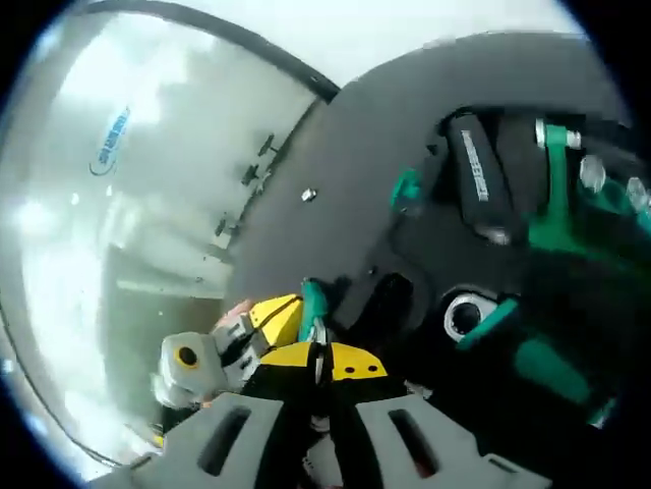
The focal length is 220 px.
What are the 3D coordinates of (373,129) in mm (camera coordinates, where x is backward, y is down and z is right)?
(-261, -156, 70)

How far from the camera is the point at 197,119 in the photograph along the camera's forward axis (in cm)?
44.7

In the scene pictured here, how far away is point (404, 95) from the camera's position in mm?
232

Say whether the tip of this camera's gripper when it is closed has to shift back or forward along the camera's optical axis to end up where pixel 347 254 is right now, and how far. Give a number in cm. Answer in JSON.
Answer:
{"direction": "forward", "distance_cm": 7.5}

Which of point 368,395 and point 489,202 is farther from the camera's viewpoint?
point 489,202

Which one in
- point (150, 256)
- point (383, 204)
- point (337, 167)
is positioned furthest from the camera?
point (150, 256)

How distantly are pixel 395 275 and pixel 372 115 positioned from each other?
0.891 feet

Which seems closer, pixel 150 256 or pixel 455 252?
pixel 455 252

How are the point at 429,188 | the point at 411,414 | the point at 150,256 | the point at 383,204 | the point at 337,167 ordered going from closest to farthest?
the point at 411,414
the point at 429,188
the point at 383,204
the point at 337,167
the point at 150,256

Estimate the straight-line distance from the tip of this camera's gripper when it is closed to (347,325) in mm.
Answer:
8

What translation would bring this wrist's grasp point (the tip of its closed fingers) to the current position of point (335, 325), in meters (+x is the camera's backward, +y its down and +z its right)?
(-0.005, -0.003, -0.003)

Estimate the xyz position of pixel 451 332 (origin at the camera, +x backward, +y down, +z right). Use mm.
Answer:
(-77, 39, 56)

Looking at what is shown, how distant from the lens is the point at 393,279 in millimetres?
113

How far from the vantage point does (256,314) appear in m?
0.20

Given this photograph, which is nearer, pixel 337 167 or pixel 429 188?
pixel 429 188

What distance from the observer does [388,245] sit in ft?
0.41

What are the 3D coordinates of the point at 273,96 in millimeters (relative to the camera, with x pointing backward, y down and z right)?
(-517, -434, -146)

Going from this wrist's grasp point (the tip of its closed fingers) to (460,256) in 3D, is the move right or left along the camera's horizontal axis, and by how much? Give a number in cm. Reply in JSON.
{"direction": "right", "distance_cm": 5.4}

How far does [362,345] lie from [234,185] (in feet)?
1.90

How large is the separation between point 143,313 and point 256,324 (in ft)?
2.23

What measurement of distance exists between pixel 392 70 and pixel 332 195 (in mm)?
292

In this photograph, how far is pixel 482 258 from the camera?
78 mm

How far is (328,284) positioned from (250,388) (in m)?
0.15

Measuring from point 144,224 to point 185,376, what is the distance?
53.6 cm

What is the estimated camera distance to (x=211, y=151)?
1.640ft

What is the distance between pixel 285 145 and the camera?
0.59m

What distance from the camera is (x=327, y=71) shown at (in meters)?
0.48
